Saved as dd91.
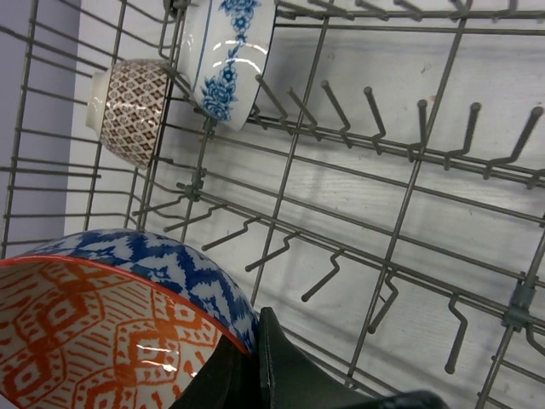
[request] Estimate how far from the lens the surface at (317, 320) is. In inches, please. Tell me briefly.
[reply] Estimated at 11.3 inches.
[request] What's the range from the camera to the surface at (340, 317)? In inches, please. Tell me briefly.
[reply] Looks like 10.9 inches.
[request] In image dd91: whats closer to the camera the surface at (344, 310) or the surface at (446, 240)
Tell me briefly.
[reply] Going with the surface at (446, 240).
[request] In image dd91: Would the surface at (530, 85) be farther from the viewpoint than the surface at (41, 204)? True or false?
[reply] False
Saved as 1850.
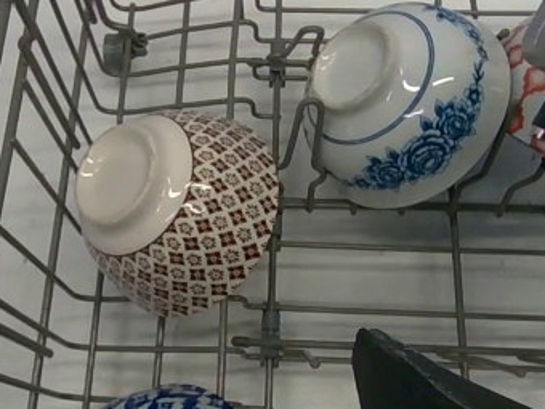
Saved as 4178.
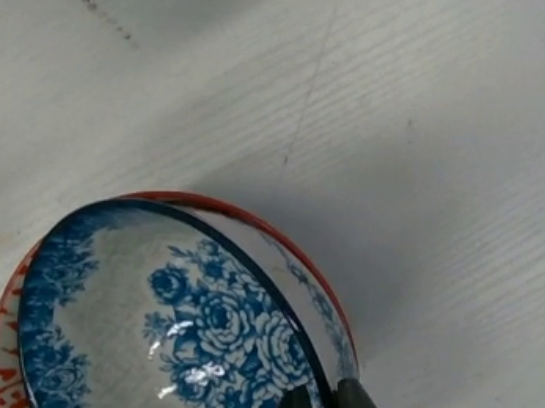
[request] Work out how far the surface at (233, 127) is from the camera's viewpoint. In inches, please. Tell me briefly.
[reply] Maybe 8.4 inches.
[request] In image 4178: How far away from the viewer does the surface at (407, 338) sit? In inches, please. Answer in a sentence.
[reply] The surface at (407, 338) sits about 8.5 inches away.
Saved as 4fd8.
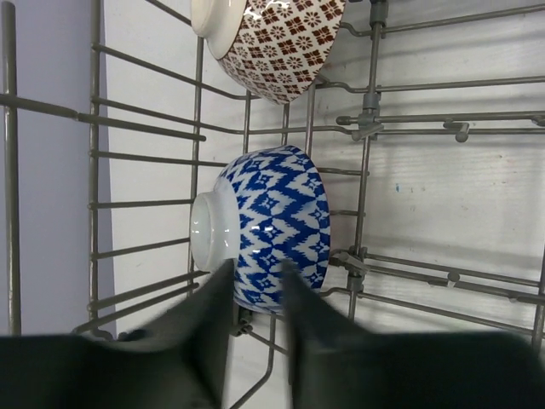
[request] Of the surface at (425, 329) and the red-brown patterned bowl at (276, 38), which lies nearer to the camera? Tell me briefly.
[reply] Should be the red-brown patterned bowl at (276, 38).
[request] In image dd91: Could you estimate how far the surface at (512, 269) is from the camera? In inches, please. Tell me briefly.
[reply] Depth: 8.3 inches.
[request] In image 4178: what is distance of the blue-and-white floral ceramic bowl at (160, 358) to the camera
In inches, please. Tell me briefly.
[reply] 6.6 inches, roughly.
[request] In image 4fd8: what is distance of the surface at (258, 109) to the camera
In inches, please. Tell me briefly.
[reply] About 12.0 inches.
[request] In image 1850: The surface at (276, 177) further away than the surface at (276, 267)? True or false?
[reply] False
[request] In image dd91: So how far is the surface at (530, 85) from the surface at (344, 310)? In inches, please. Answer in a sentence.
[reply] I'd say 8.0 inches.
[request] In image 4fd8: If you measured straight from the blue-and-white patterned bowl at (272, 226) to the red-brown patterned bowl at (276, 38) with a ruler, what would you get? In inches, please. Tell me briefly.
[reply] Around 3.9 inches.
